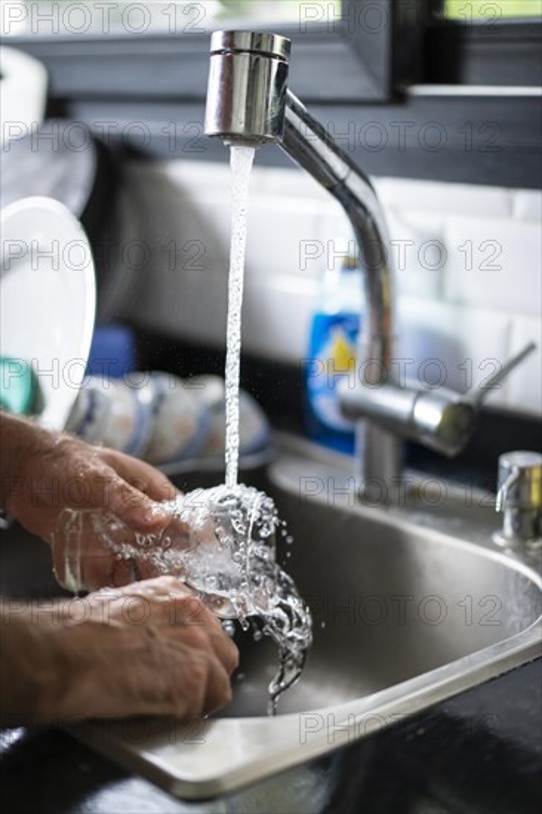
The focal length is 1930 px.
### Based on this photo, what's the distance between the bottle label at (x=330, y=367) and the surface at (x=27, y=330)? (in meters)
0.31

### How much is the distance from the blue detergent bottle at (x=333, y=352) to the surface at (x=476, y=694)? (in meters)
0.58

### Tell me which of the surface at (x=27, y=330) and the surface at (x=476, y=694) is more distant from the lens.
surface at (x=27, y=330)

